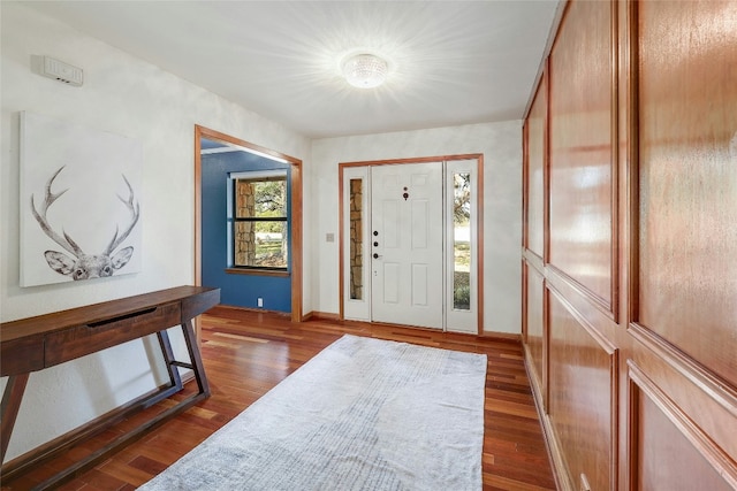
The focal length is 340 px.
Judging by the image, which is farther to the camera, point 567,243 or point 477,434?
point 477,434

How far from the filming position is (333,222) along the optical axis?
447 centimetres

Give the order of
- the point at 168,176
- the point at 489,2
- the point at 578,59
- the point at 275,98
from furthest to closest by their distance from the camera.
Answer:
the point at 275,98 → the point at 168,176 → the point at 489,2 → the point at 578,59

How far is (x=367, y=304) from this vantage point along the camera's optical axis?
171 inches

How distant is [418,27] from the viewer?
6.31 feet

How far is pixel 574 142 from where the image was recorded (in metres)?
1.44

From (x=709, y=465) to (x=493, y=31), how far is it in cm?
217

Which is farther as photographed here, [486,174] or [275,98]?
[486,174]

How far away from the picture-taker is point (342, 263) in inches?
174

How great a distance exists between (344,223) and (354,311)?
116 centimetres

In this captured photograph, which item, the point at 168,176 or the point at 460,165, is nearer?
the point at 168,176

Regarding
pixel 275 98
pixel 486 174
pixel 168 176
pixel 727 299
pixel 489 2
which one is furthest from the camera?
pixel 486 174

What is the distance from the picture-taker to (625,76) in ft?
2.94

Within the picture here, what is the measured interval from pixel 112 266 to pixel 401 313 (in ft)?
9.83

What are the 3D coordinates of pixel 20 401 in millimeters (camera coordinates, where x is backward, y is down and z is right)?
(-1578, 737, -1639)

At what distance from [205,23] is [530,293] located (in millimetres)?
3041

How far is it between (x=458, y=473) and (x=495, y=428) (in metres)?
0.52

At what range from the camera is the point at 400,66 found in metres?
2.38

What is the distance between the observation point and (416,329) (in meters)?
4.11

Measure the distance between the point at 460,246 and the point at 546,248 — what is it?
1.92 metres

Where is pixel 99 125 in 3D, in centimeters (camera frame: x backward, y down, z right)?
(-209, -75, -168)

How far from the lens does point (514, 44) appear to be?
211 cm

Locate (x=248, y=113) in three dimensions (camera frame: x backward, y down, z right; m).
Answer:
(-3.33, -1.31, -1.19)
